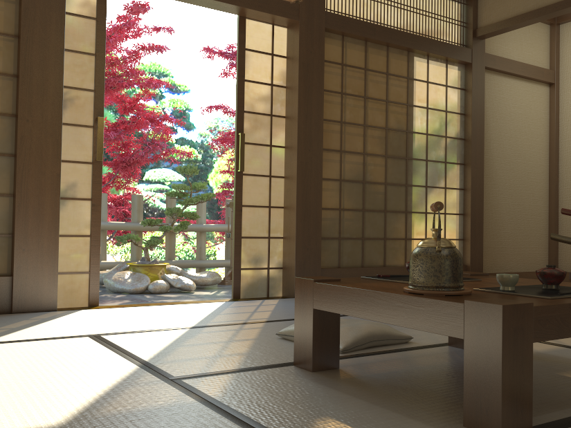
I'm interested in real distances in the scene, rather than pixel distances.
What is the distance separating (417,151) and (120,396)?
433cm

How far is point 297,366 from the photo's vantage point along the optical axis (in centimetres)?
240

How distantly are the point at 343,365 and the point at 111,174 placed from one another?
20.0ft

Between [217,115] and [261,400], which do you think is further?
[217,115]

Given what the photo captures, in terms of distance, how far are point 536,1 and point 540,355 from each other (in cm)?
396

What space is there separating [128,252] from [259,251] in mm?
6268

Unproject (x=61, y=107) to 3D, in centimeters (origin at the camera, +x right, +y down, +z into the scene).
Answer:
(-142, -68, 396)

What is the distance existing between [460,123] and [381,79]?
1.08 metres

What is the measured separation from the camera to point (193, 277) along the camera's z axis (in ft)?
21.3

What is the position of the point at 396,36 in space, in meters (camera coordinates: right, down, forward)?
(1.00, -1.59, 5.49)

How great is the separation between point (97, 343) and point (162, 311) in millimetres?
1109

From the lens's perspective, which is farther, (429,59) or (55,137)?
(429,59)

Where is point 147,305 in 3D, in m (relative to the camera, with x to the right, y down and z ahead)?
(-0.97, 0.64, 4.34)

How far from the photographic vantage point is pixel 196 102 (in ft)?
36.7

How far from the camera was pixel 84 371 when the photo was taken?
7.51 ft

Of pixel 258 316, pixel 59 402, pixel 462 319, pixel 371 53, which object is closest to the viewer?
pixel 462 319

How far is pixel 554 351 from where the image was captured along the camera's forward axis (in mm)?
2775

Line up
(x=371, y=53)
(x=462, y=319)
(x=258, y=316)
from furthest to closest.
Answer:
1. (x=371, y=53)
2. (x=258, y=316)
3. (x=462, y=319)

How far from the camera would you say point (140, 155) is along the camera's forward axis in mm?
7374

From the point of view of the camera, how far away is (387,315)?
1.96m

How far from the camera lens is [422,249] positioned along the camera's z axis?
195 cm

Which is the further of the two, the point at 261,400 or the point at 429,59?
the point at 429,59

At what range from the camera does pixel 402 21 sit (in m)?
5.65
